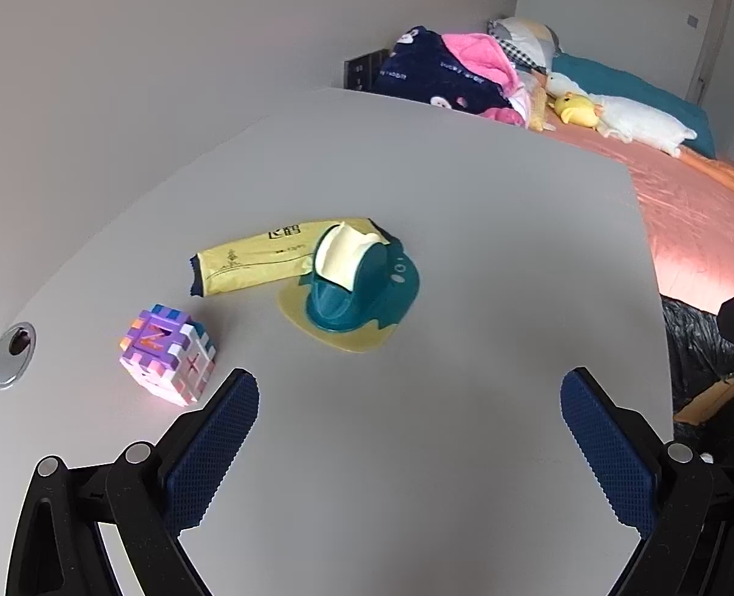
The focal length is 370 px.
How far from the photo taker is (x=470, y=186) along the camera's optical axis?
35.0 cm

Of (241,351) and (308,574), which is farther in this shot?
(241,351)

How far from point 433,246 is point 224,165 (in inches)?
9.88

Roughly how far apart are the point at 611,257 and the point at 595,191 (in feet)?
0.41

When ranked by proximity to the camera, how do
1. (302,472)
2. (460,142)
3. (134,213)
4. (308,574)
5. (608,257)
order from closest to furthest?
(308,574) < (302,472) < (608,257) < (134,213) < (460,142)

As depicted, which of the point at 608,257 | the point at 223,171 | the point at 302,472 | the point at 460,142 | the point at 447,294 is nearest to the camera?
the point at 302,472

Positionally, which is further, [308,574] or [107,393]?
[107,393]

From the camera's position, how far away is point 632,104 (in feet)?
3.93

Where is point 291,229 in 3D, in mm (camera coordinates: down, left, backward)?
(-49, 56, -268)

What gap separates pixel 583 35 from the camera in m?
1.95

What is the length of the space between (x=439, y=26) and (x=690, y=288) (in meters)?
1.05

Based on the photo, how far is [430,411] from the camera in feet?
0.65

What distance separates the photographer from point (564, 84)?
4.377 ft

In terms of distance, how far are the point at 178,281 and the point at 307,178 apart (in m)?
0.17

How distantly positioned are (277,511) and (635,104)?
74.68 inches

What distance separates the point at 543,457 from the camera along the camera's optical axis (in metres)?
0.17

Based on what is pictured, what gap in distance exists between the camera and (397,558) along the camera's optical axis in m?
0.14

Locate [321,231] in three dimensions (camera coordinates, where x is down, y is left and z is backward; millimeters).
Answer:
(-48, 33, -269)

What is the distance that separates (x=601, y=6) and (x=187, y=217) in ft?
10.16

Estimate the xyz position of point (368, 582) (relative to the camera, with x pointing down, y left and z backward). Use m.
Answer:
(0.130, 0.004, -0.136)

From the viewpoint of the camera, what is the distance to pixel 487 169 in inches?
14.82

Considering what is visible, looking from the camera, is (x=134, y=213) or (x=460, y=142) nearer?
(x=134, y=213)

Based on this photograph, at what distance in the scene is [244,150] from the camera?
1.310 ft
